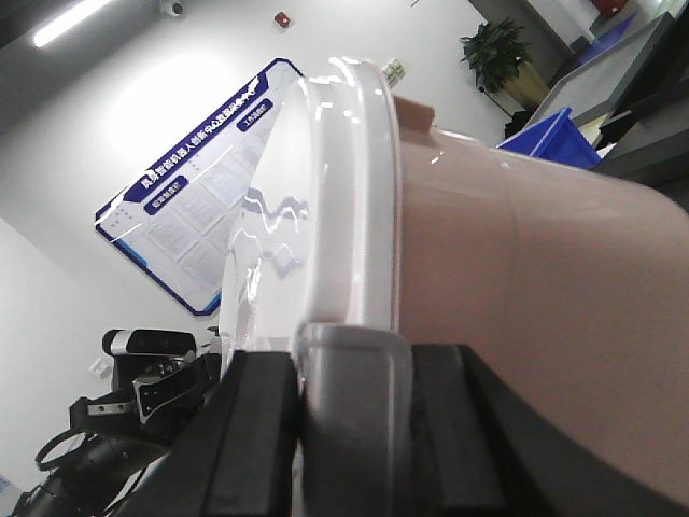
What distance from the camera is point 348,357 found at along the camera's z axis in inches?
4.03

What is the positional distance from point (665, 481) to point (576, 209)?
0.09 metres

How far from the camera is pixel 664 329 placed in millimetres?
169

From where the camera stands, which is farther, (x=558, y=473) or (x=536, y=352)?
(x=536, y=352)

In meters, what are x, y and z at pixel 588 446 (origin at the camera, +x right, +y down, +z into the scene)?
(0.072, 0.060, 0.158)

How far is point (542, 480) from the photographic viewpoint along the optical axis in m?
0.07

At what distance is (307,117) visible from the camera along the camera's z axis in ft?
0.48

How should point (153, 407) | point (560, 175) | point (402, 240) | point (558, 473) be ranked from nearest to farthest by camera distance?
point (558, 473), point (402, 240), point (560, 175), point (153, 407)

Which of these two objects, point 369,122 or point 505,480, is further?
point 369,122

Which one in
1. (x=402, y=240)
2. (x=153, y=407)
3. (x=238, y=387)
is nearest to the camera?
(x=238, y=387)

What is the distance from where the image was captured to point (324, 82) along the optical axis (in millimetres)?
155

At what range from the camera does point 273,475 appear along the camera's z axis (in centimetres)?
7.7

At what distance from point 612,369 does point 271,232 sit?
0.11m

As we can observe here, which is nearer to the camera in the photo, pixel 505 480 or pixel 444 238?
pixel 505 480

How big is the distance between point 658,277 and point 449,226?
3.19 inches

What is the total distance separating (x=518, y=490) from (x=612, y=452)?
4.29 inches

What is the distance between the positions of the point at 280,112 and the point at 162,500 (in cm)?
14.6

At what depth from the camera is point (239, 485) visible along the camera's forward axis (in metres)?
0.08

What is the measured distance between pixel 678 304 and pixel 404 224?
0.11m

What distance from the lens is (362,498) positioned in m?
0.09

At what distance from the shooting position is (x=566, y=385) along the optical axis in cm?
15.5

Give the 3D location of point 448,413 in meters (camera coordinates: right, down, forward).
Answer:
(0.018, 0.029, 0.091)

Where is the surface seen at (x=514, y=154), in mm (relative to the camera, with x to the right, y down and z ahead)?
(58, -30, 181)
